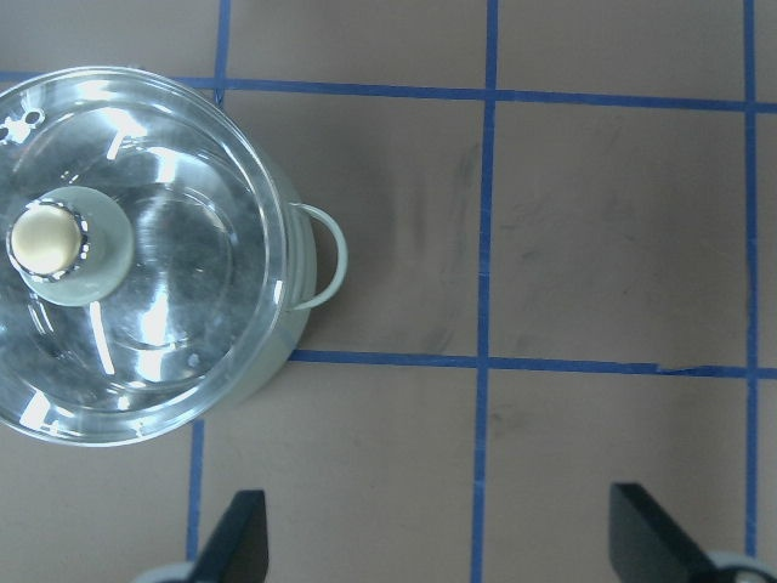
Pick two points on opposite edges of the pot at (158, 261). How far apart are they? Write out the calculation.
Physical size ≈ 22.1 cm
Opposite edges: (173, 81), (173, 429)
Size in pixels = 429 - 81 = 348 px
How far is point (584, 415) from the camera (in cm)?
48.8
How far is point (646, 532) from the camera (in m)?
0.124
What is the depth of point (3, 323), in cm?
38.0
